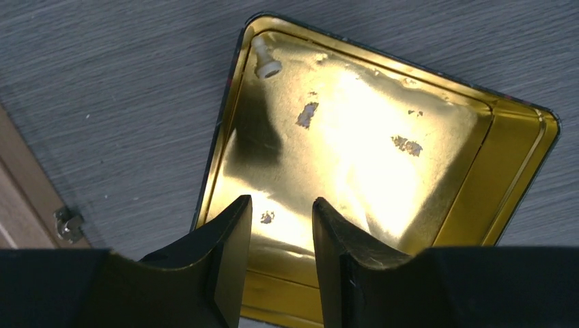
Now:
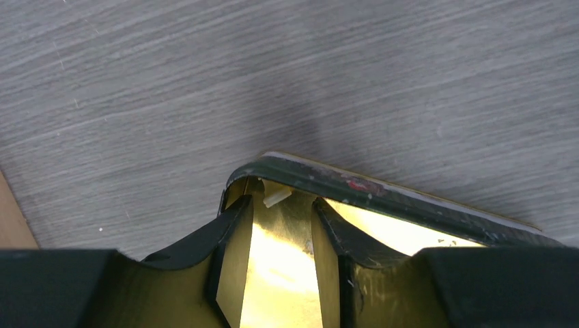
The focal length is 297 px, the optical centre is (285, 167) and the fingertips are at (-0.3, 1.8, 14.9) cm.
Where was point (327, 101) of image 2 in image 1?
out of view
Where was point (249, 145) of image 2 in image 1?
[229, 22]
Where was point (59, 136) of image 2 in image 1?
[33, 19]
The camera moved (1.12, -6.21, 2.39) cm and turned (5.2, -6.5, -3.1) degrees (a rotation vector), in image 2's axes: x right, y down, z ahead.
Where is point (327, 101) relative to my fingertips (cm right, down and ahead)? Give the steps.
Match in image 1: out of view, so can't triangulate
Depth ≈ 15.9 cm
Right of the camera = (x − centre x) × depth / focal length = (327 − 285) × 15.9 / 297 = 2.2 cm
Down from the camera = (y − centre y) × depth / focal length = (101 − 167) × 15.9 / 297 = -3.5 cm
From the fingertips = (right, down, depth) − fingertips = (2.2, -3.5, 15.9) − (-0.3, 1.8, 14.9) = (2.5, -5.3, 1.0) cm
Between the fingers? no
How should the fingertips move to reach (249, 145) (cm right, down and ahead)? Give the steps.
Match in image 1: (229, 22)
Lens distortion: small
With the camera's turn undone = (229, 22) rotated by (-5.2, 6.5, 3.1) degrees = (272, 54)
Parallax in y = 54 − 145 = -91 px
Pixels from centre = 54 − 167 = -113 px
Depth = (focal length × move down − pixels from centre × move ahead) / parallax = (297 × (-6.21) − (-113) × 2.39) / (-91) = (-1844.37 − (-270.07)) / (-91) = -1574.3 / (-91) = 17.3 cm
Right of the camera = (x − centre x) × depth / focal length = (249 − 285) × 17.3 / 297 = -2.1 cm
Down from the camera = (y − centre y) × depth / focal length = (145 − 167) × 17.3 / 297 = -1.3 cm
From the fingertips = (right, down, depth) − fingertips = (-2.1, -1.3, 17.3) − (-0.3, 1.8, 14.9) = (-1.8, -3.1, 2.4) cm
Between the fingers? no
